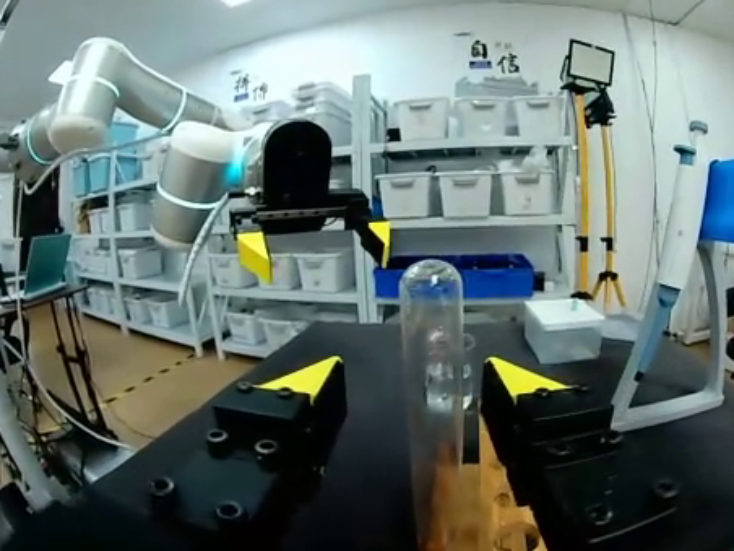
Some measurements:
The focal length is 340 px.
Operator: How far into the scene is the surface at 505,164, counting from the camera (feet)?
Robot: 5.1
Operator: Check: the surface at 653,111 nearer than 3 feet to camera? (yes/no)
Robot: no
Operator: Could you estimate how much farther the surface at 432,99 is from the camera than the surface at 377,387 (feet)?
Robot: 3.8
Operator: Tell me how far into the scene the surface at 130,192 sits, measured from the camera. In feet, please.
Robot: 9.7
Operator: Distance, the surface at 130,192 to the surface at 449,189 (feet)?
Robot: 10.7
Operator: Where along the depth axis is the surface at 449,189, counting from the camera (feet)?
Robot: 5.4
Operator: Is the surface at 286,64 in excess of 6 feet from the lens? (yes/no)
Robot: yes
